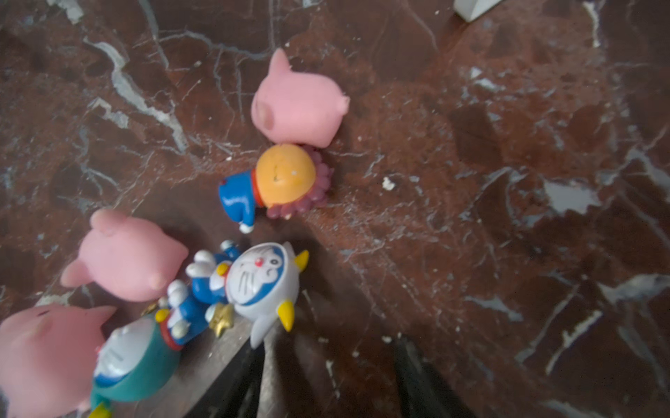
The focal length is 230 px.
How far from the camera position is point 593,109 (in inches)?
4.38

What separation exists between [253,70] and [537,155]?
15.7 cm

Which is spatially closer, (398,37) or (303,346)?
(303,346)

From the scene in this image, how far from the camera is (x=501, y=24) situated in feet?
0.419

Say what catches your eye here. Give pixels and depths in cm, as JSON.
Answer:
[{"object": "pig", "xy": [299, 101], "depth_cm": 10.5}, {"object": "orange-headed figurine", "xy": [287, 176], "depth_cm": 9.5}, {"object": "teal figurine", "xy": [133, 357], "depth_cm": 8.7}, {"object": "star-headed figurine", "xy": [262, 279], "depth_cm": 8.7}]

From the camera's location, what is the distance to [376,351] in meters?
0.101

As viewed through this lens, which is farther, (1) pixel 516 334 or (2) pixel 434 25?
(2) pixel 434 25

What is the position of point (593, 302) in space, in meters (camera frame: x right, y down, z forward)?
(0.107, 0.034, 0.095)

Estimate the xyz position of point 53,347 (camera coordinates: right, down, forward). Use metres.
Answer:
(-0.110, 0.051, 0.094)

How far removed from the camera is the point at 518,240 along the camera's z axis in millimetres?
103

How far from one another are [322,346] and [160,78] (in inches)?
6.96

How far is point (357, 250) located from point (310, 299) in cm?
3.0

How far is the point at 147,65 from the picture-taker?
155 millimetres

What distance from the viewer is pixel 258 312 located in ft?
0.281

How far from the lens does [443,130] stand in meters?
0.119

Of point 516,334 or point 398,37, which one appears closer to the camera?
point 516,334

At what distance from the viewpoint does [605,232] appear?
99mm

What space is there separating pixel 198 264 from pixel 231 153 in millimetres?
61
